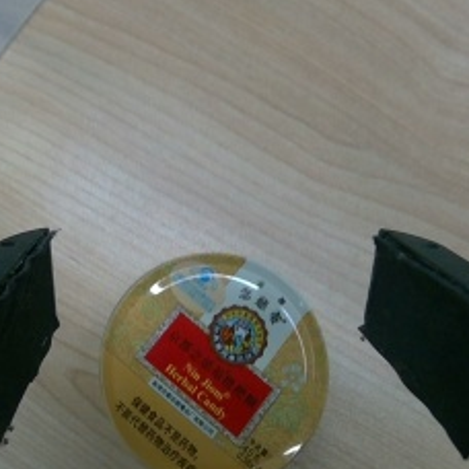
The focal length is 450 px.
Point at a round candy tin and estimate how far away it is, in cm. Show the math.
Location: (212, 371)
Opposite edges: (101, 363), (326, 363)
Span in the image = 326 - 101 = 225 px
True span ≈ 6.5 cm
Depth = focal length × true span / span in the image = 450 × 6.5 / 225 = 13.0 cm
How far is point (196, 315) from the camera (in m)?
0.132
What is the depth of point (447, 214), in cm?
17.4
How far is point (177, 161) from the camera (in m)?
0.175
